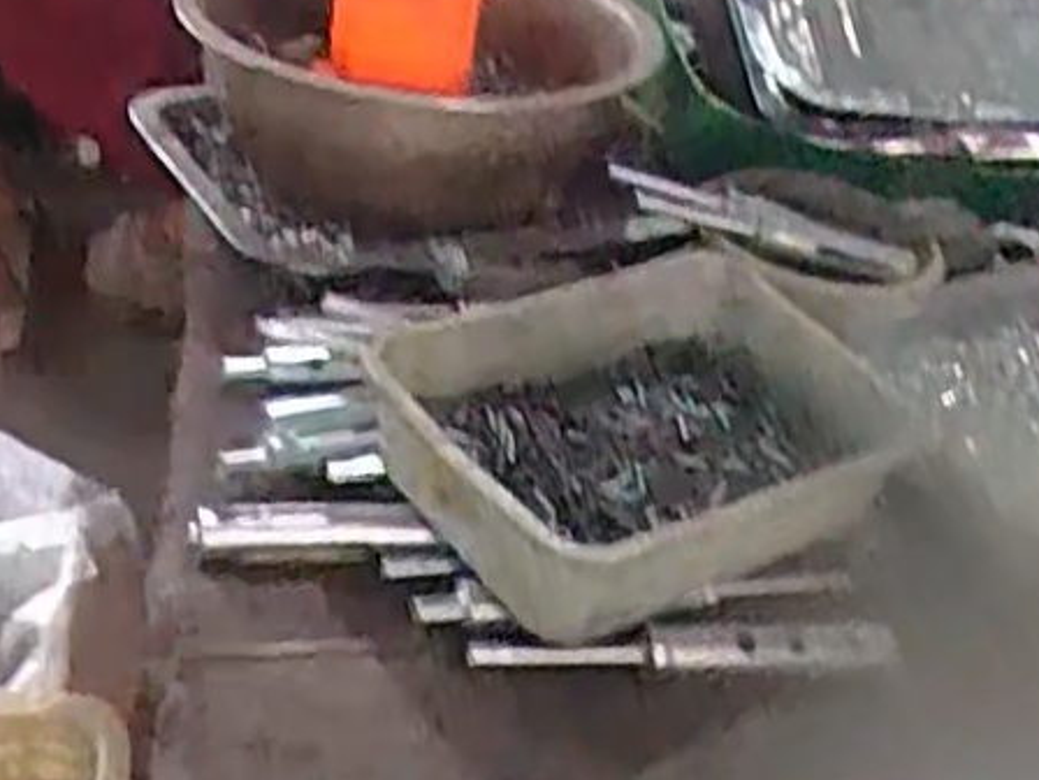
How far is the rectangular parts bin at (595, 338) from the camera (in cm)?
51.6
